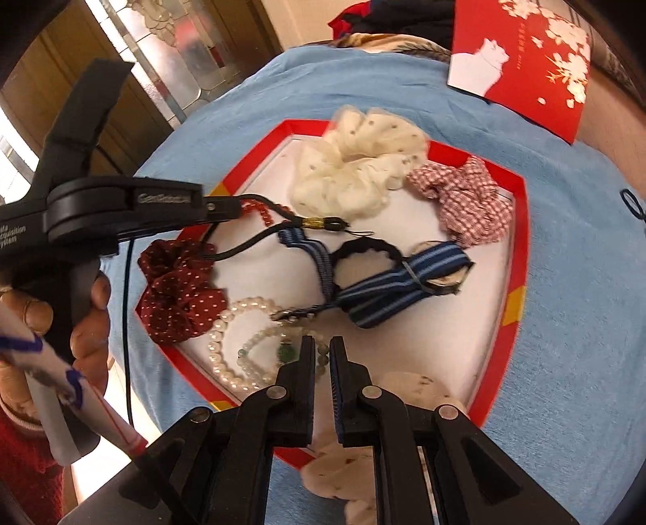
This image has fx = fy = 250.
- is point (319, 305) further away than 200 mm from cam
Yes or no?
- no
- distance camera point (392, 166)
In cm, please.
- 16.9 cm
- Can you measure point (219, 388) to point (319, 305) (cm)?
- 9.3 cm
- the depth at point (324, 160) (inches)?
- 7.2 in
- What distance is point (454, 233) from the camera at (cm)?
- 15.3 cm
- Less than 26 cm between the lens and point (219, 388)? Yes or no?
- yes
